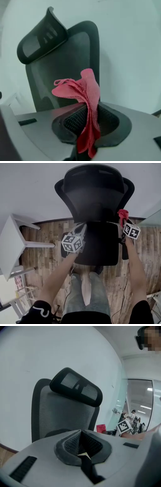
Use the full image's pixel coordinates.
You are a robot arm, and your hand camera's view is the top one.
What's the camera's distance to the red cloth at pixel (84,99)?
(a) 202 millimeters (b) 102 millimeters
(b)

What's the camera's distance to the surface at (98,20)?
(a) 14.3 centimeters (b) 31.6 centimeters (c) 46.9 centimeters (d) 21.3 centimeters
(d)

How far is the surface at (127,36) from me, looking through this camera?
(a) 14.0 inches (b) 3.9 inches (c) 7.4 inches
(c)

